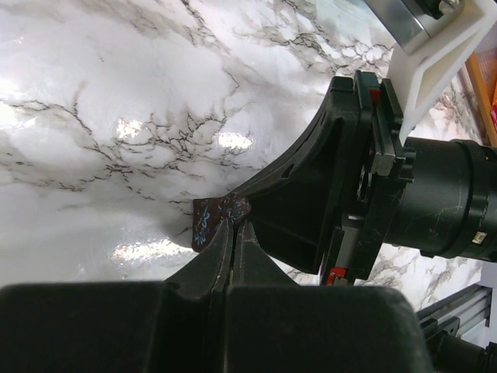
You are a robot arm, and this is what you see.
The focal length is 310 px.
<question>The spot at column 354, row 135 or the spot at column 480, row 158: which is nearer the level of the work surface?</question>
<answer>the spot at column 354, row 135</answer>
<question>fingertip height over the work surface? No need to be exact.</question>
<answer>about 7 cm</answer>
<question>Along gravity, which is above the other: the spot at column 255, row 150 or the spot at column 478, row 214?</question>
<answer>the spot at column 478, row 214</answer>
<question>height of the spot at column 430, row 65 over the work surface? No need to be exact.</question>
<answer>about 14 cm</answer>
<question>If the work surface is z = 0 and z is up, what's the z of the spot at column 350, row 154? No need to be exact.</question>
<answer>about 11 cm</answer>
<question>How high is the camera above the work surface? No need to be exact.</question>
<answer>about 18 cm</answer>
